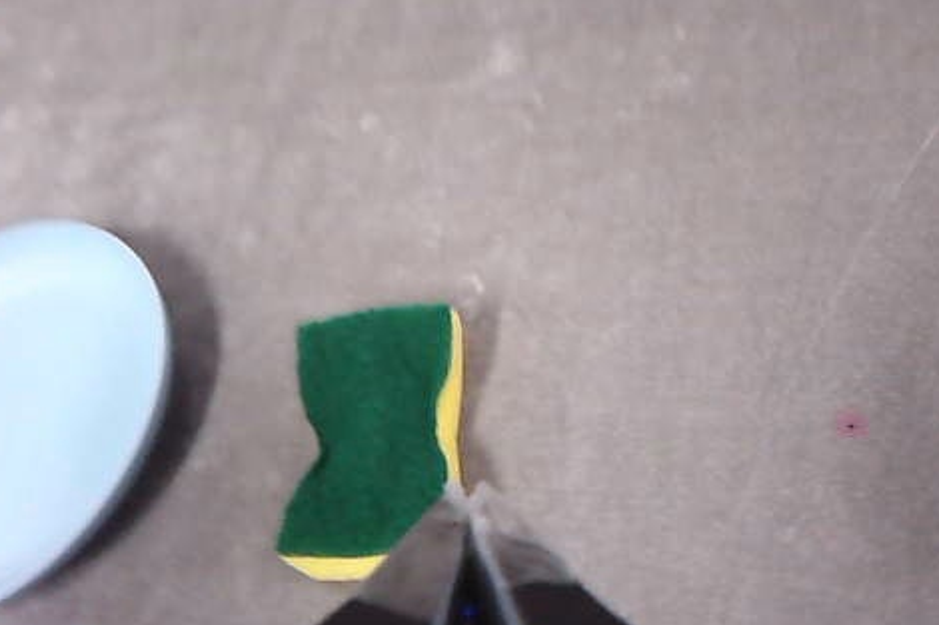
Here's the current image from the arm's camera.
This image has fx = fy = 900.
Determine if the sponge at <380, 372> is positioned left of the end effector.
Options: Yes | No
Yes

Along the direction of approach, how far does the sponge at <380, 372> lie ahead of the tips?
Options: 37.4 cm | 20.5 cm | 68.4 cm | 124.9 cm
20.5 cm

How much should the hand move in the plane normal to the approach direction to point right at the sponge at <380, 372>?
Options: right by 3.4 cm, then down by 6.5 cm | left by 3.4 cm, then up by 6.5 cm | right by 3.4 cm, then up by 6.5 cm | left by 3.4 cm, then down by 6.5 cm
left by 3.4 cm, then down by 6.5 cm

